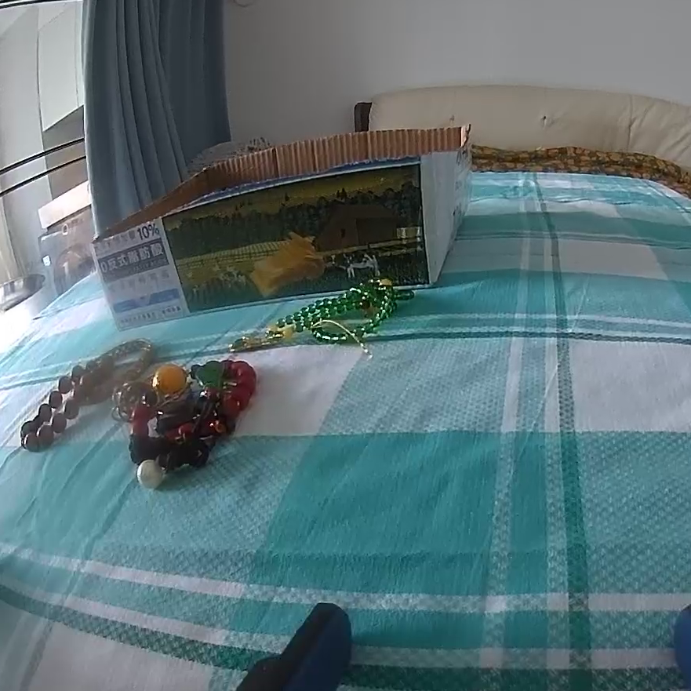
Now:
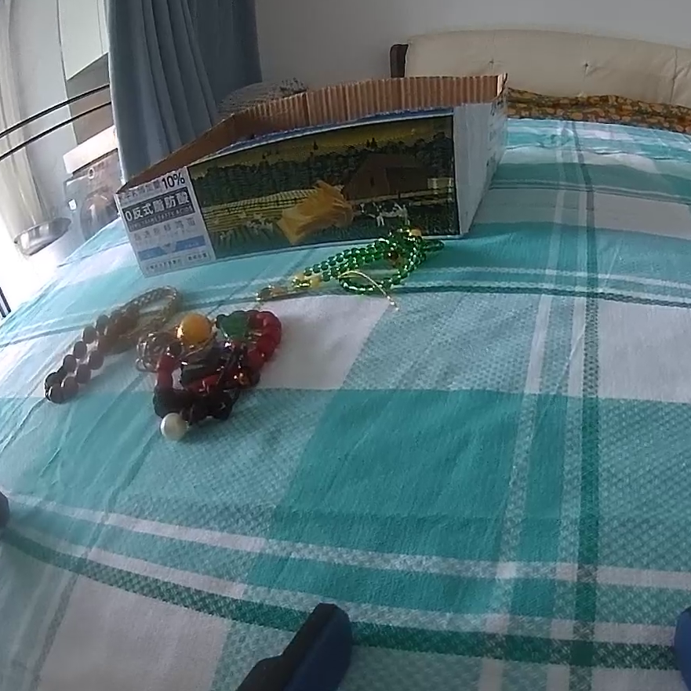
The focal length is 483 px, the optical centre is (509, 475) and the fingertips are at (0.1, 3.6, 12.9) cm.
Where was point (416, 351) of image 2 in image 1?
[392, 397]
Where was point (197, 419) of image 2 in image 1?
[173, 466]
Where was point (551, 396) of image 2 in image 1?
[529, 433]
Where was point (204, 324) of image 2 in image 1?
[179, 374]
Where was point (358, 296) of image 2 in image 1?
[331, 345]
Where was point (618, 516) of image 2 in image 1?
[605, 544]
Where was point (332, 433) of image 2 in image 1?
[311, 478]
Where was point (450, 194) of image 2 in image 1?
[419, 244]
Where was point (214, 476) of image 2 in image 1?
[191, 523]
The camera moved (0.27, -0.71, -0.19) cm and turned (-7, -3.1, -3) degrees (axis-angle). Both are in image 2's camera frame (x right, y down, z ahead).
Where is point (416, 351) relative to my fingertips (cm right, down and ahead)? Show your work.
In image 1: (392, 397)
Lens distortion: too large to triangulate
Estimated depth ~ 19.4 cm
Right of the camera ~ -3.9 cm
Down from the camera ~ -5.1 cm
From the fingertips = (right, down, depth) - fingertips = (-3.9, -5.1, 19.4) - (0.1, 3.6, 12.9) = (-4.0, -8.7, 6.5) cm
If I closed now, would that point be between the fingertips? no
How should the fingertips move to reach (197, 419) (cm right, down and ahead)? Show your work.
In image 1: (173, 466)
Lens distortion: too large to triangulate
Estimated depth ~ 16.1 cm
Right of the camera ~ -12.3 cm
Down from the camera ~ -2.2 cm
From the fingertips = (right, down, depth) - fingertips = (-12.3, -2.2, 16.1) - (0.1, 3.6, 12.9) = (-12.4, -5.8, 3.2) cm
If I closed now, would that point be between the fingertips? no
